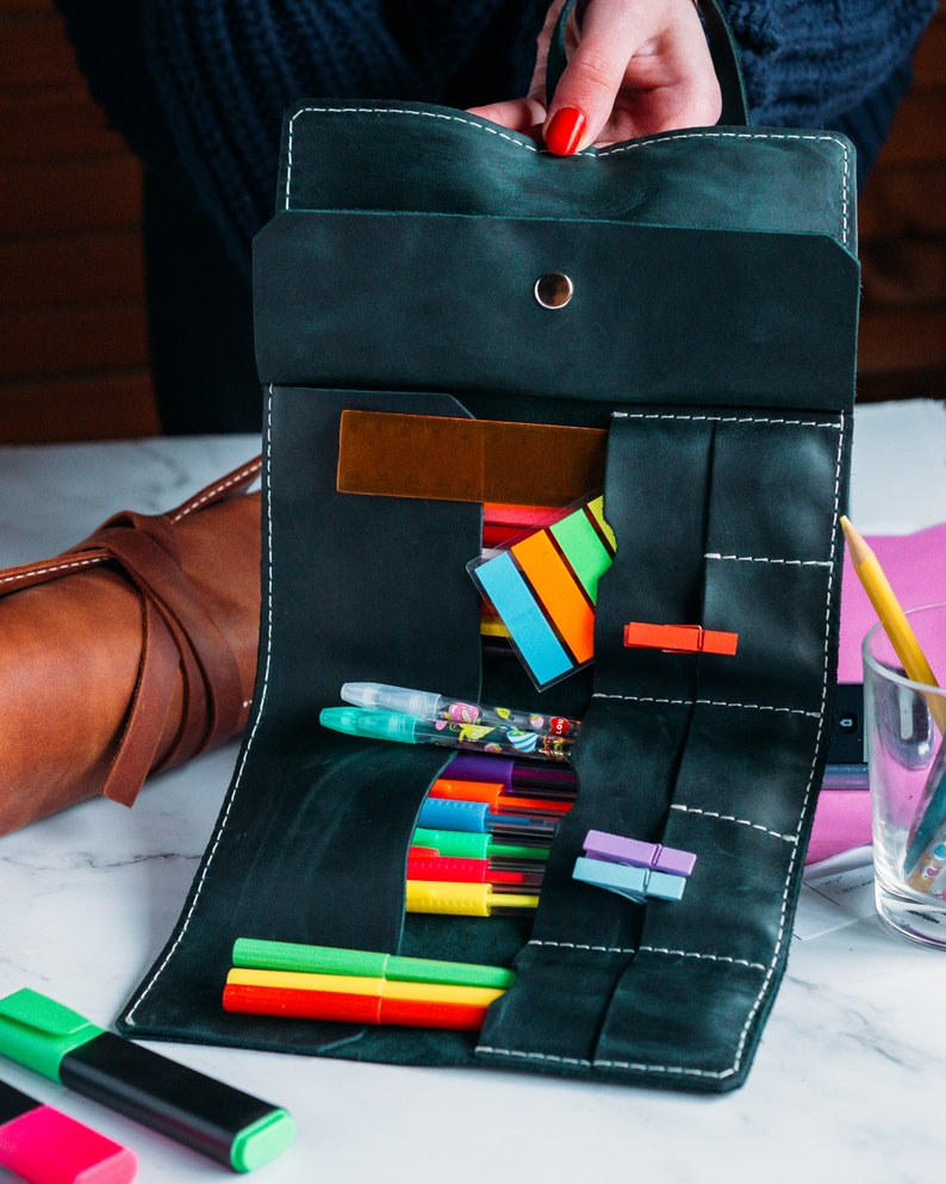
the yellow marker seen at (365, 986) depth estimate (metres)	0.719
lens-to-pixel (945, 837) distance (metres)	0.724
point-to-point distance the leather flap seen at (574, 346)–the blue sticky note seen at (523, 619) (metres)	0.105
